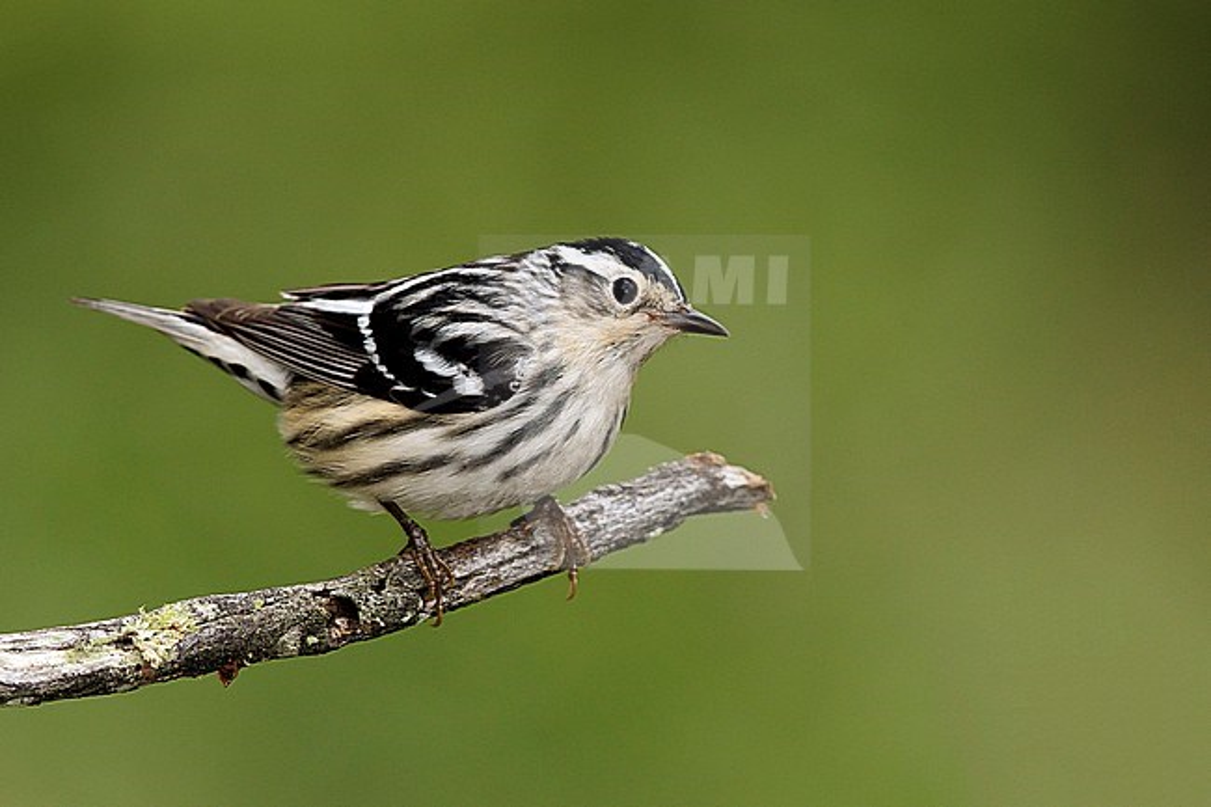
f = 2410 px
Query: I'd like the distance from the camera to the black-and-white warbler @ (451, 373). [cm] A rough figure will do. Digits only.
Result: 43
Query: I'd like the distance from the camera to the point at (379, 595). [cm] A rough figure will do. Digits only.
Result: 42
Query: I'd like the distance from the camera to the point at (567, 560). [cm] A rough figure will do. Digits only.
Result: 43
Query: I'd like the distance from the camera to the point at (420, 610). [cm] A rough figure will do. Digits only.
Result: 42
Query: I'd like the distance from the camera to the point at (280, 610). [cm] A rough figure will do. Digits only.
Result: 39
